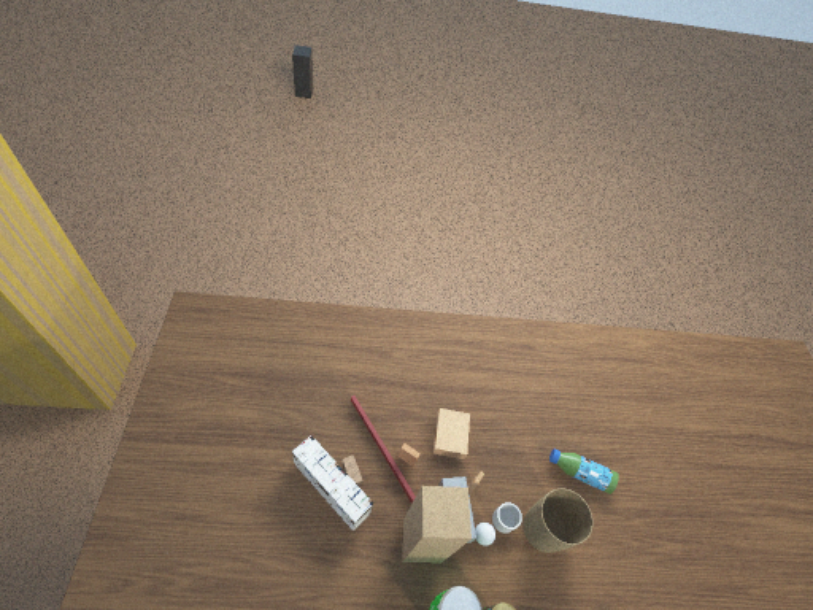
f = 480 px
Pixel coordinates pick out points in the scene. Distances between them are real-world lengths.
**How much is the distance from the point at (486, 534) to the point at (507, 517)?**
3 inches

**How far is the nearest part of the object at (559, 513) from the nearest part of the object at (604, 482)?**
3 inches

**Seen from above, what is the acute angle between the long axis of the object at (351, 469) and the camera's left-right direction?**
66°

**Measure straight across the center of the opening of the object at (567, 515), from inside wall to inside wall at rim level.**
4 inches

